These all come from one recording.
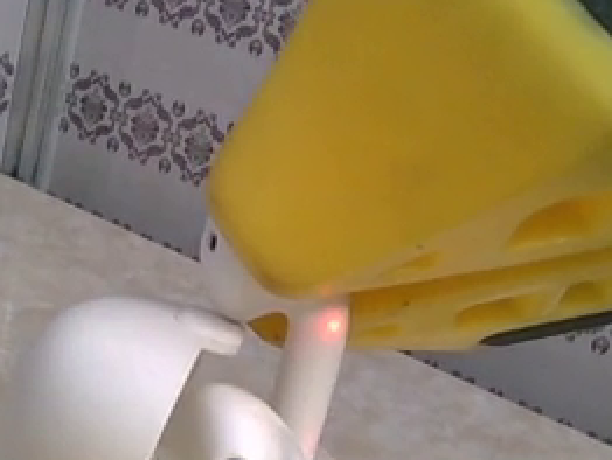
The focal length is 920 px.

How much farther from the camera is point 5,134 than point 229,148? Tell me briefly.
With point 229,148 set to zero depth, point 5,134 sits at 80.7cm.
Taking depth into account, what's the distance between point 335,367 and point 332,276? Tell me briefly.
The distance of point 335,367 from point 332,276 is about 1.1cm.
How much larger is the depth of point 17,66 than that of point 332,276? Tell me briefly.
Along the viewing axis, point 17,66 lies beyond point 332,276 by 79.1cm.
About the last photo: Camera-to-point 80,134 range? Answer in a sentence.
Seen from the camera, point 80,134 lies at a depth of 90.0cm.
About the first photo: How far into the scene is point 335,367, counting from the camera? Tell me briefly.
Point 335,367 has a depth from the camera of 9.1cm.
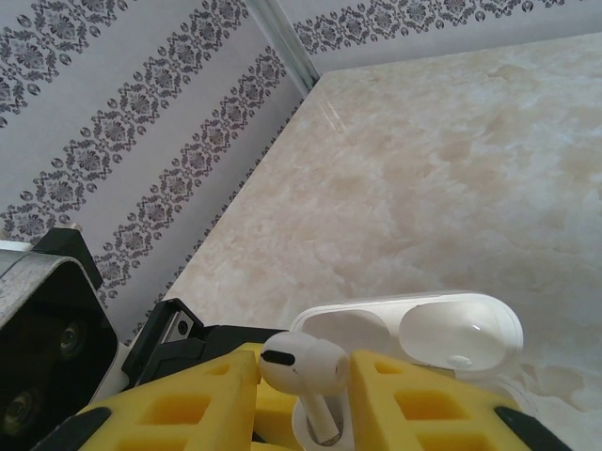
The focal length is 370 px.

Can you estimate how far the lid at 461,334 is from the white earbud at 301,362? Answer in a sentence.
A string stretched from the white earbud at 301,362 to the lid at 461,334 would measure 4.1cm.
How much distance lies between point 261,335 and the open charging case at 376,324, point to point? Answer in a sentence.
A straight line from point 261,335 to the open charging case at 376,324 would be 4.5cm long.
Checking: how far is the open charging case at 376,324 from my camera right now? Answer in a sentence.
In this image, the depth of the open charging case at 376,324 is roughly 9.9cm.
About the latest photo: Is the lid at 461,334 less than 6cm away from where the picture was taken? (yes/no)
No.
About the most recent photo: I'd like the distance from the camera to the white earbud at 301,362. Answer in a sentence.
The camera is separated from the white earbud at 301,362 by 8.8cm.
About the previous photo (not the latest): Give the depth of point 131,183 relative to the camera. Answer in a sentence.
Seen from the camera, point 131,183 lies at a depth of 88.8cm.
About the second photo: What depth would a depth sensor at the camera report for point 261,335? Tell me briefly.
In camera coordinates, point 261,335 has a depth of 12.7cm.
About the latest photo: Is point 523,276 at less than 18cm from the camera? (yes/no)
No.
